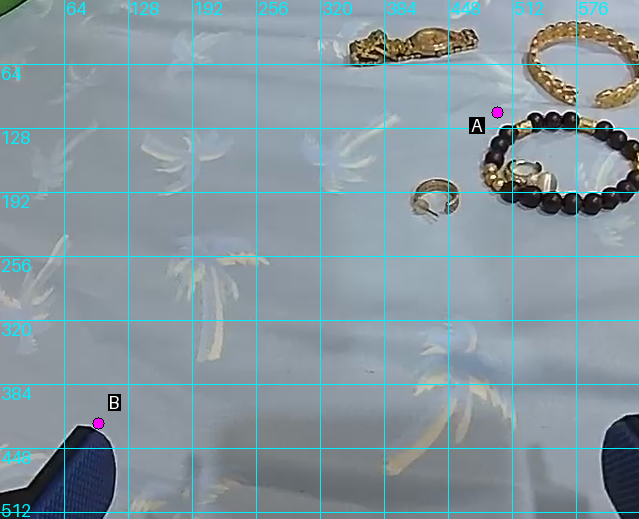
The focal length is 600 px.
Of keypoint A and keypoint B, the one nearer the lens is keypoint B.
